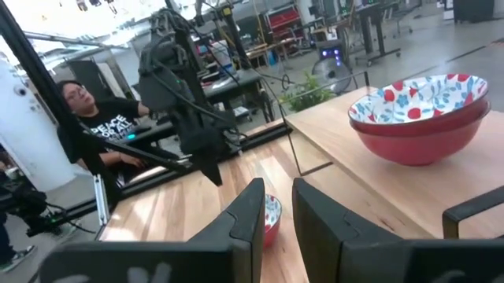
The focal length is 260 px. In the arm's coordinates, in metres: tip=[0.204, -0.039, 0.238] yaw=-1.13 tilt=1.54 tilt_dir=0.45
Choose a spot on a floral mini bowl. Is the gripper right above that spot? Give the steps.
Floral mini bowl: at (272, 203)
Where the gripper would land: below the picture
Error right in the picture ~ -0.034 m
Error up in the picture ~ 0.282 m
Picture right, in the arm's axes = (cos(yaw), sin(yaw)) = (cos(-1.13), sin(-1.13)) = (0.427, -0.904)
Picture up, in the arm's axes = (-sin(yaw), cos(yaw)) = (0.904, 0.427)
Move = error right * picture right + error up * picture up = -0.034 * (0.427, -0.904) + 0.282 * (0.904, 0.427) = (0.240, 0.151) m
Goal = tip + move = (0.204, -0.039) + (0.240, 0.151) = (0.444, 0.112) m
Length of the move = sqrt(0.240**2 + 0.151**2) = 0.284 m
Lined up (within 0.02 m)? 0.284 >= 0.02, so no
